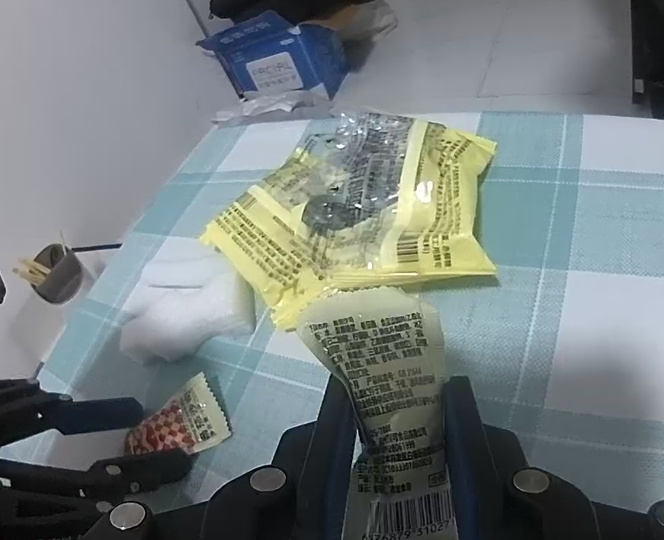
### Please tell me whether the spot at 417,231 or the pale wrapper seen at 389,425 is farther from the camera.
spot at 417,231

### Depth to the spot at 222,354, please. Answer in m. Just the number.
0.252

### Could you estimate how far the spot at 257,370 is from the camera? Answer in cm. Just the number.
23.6

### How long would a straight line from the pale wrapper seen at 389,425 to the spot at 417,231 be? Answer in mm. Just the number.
121

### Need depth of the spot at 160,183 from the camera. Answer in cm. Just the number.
115.7

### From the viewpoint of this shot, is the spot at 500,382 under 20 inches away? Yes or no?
Yes

